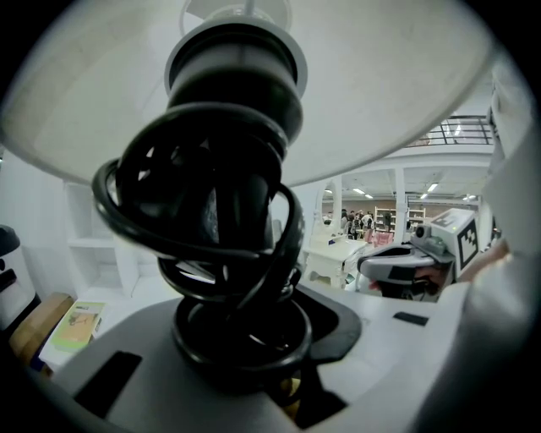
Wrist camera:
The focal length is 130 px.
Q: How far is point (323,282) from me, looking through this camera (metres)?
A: I'd say 1.254m.
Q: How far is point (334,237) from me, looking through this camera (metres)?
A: I'd say 1.634m.
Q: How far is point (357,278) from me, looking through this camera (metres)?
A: I'd say 1.748m.
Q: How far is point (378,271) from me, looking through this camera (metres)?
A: I'd say 0.128m.
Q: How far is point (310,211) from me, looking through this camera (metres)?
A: I'd say 1.454m.
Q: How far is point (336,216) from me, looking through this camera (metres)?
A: I'd say 1.876m.
